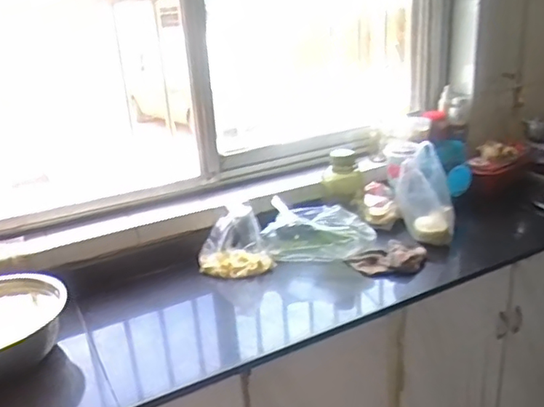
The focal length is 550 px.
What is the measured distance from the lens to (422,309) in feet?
4.10

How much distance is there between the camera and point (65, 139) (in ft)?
5.12

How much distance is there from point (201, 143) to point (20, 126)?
1.688ft

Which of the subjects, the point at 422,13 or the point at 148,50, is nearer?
the point at 148,50

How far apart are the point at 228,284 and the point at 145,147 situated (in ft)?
1.73

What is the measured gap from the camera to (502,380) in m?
1.52

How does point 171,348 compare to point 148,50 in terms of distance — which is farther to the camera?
point 171,348

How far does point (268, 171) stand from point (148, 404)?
708mm

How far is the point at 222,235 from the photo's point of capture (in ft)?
4.35

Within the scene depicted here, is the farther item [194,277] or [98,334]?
[98,334]

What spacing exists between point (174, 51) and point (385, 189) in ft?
2.29

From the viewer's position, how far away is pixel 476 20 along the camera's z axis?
1653 millimetres

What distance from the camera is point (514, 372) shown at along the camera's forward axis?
1.52m

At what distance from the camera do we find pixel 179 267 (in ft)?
4.40

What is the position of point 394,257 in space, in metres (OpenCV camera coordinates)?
(0.292, 0.129, 1.305)

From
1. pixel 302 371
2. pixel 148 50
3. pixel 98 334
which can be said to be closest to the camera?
pixel 302 371

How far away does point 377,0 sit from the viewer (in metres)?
1.88

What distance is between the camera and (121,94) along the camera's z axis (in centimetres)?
154.3

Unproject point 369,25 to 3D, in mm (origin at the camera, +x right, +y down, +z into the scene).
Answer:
(349, -637, 1949)

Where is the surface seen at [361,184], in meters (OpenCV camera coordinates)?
(0.228, -0.049, 1.401)

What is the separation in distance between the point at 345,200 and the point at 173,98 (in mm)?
567

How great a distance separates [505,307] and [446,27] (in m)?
0.87

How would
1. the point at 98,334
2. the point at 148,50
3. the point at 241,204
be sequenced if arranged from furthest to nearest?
the point at 98,334 > the point at 148,50 > the point at 241,204
